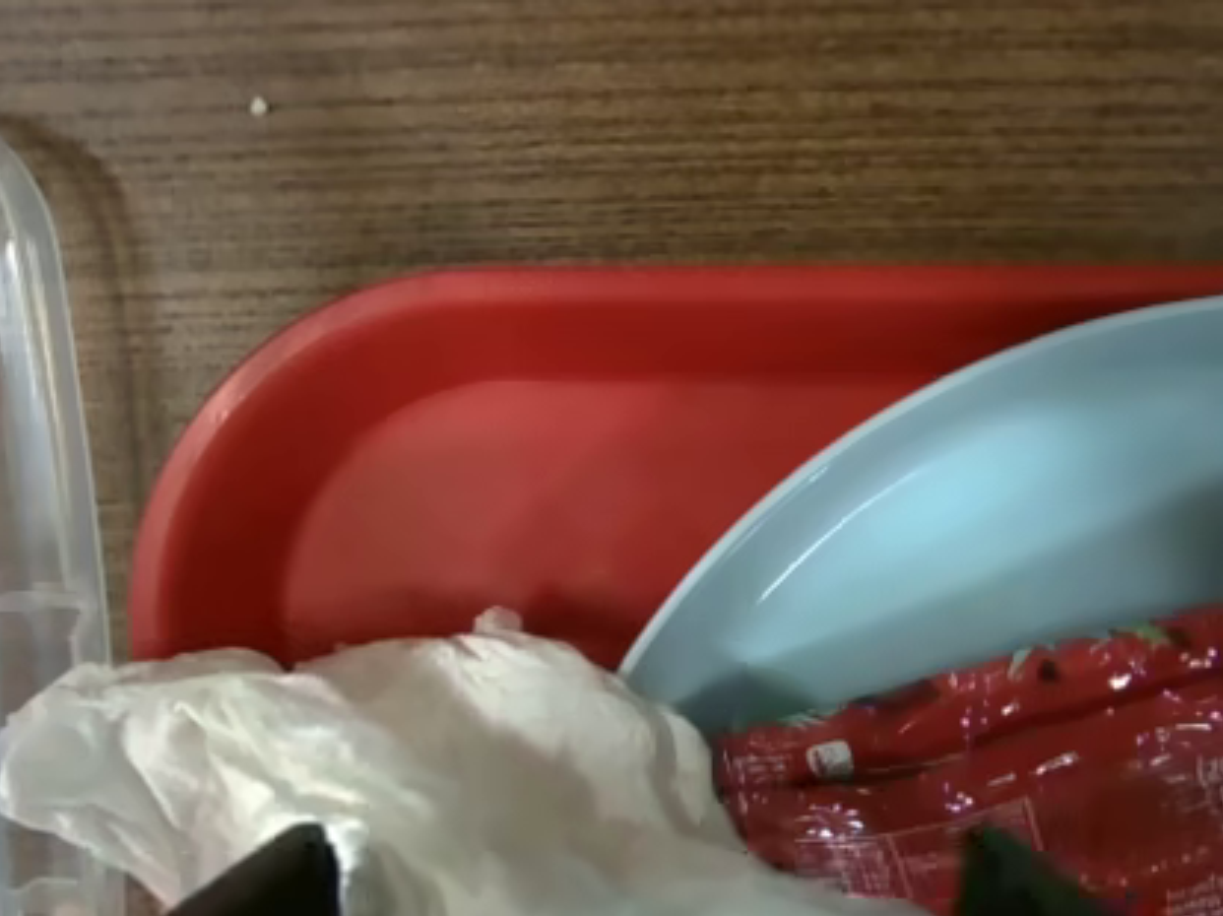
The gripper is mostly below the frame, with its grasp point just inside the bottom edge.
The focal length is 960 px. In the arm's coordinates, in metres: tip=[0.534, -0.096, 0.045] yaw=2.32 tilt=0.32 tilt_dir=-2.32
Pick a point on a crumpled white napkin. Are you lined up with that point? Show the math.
Crumpled white napkin: at (506, 814)
Going straight down, the gripper lands at: (649, 796)
Error right in the picture ≈ -0.016 m
Error up in the picture ≈ 0.000 m
Picture right, in the arm's axes = (cos(yaw), sin(yaw)) = (cos(2.32), sin(2.32)) = (-0.681, 0.732)
Picture up, in the arm's axes = (-sin(yaw), cos(yaw)) = (-0.732, -0.681)
Move = error right × picture right + error up × picture up = -0.016 × (-0.681, 0.732) + 0.000 × (-0.732, -0.681) = (0.011, -0.012) m
Goal = tip + move = (0.534, -0.096) + (0.011, -0.012) = (0.545, -0.108) m
Distance to move = √(0.011² + (-0.012)²) = 0.016 m
Lined up (within 0.02 m)? 0.016 < 0.02, so yes
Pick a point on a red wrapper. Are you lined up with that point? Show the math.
Red wrapper: at (1186, 737)
Going straight down, the gripper lands at: (649, 796)
Error right in the picture ≈ 0.068 m
Error up in the picture ≈ 0.005 m
Picture right, in the arm's axes = (cos(yaw), sin(yaw)) = (cos(2.32), sin(2.32)) = (-0.681, 0.732)
Picture up, in the arm's axes = (-sin(yaw), cos(yaw)) = (-0.732, -0.681)
Move = error right × picture right + error up × picture up = 0.068 × (-0.681, 0.732) + 0.005 × (-0.732, -0.681) = (-0.050, 0.046) m
Goal = tip + move = (0.534, -0.096) + (-0.050, 0.046) = (0.484, -0.050) m
Distance to move = √((-0.050)² + 0.046²) = 0.068 m
Lined up (within 0.02 m)? 0.068 ≥ 0.02, so no
